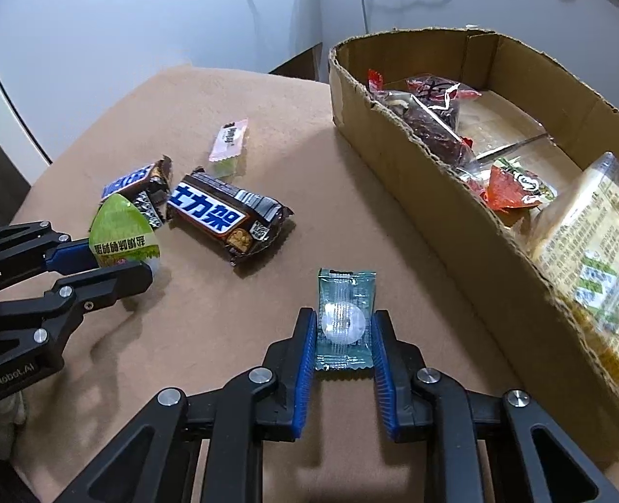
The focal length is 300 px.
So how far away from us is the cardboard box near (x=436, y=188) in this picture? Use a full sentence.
From where the picture was taken, the cardboard box near (x=436, y=188) is about 10.1 centimeters away.
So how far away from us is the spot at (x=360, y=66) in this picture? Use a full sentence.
From where the picture was taken, the spot at (x=360, y=66) is about 16.9 centimeters away.
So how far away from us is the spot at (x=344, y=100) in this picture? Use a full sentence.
From where the picture was taken, the spot at (x=344, y=100) is about 15.0 centimeters away.
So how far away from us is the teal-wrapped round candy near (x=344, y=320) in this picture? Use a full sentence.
From where the picture was taken, the teal-wrapped round candy near (x=344, y=320) is about 12.0 centimeters away.
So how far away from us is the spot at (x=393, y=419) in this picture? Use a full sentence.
From where the picture was taken, the spot at (x=393, y=419) is about 6.6 centimeters away.
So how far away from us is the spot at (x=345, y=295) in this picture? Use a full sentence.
From where the picture was taken, the spot at (x=345, y=295) is about 12.8 centimeters away.
